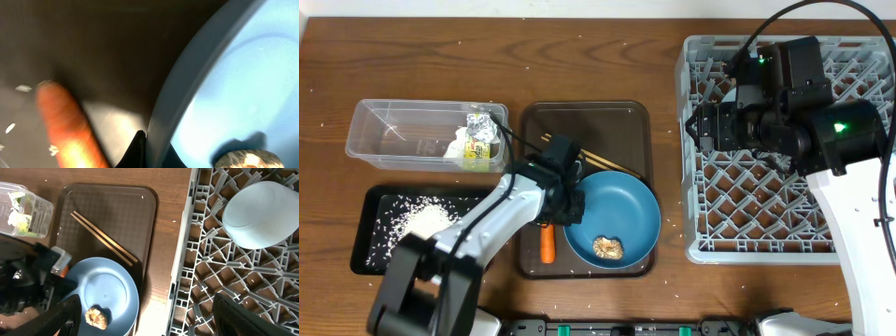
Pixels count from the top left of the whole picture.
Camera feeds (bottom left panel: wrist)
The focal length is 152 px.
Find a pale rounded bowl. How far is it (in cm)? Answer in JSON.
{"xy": [257, 214], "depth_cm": 24.4}
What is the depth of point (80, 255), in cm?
42.6
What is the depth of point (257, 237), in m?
0.246
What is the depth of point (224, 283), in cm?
33.6
